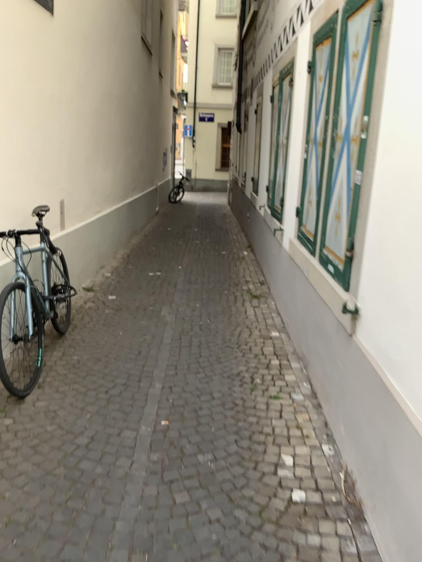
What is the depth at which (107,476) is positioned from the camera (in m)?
2.32

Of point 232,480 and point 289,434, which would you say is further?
point 289,434

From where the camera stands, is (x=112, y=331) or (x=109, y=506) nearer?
(x=109, y=506)

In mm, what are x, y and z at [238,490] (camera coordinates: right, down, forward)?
(126, 951, 2249)

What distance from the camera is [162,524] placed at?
2042mm

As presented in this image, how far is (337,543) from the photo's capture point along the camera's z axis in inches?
76.1

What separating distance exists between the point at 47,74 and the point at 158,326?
2306mm

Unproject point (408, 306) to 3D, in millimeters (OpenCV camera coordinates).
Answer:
(696, 89, 1740)

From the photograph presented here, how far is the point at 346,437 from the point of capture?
2.38m

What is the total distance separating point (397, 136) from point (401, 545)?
1481 mm

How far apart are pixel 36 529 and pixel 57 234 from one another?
10.3 feet

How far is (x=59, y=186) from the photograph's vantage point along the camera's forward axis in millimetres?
4488

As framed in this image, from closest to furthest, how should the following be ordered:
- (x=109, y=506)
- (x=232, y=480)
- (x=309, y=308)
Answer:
1. (x=109, y=506)
2. (x=232, y=480)
3. (x=309, y=308)

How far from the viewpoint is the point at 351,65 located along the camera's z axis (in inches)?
103

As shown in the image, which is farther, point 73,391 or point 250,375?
point 250,375

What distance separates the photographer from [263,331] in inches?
170

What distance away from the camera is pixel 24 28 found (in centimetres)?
358

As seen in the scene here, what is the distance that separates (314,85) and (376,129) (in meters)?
1.46

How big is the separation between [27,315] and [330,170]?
81.2 inches

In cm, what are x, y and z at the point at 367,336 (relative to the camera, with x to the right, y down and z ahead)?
(70, 25, 220)

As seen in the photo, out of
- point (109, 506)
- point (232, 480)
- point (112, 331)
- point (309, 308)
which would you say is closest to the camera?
point (109, 506)

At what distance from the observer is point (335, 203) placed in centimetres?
285

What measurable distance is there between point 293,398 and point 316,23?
2.54 meters
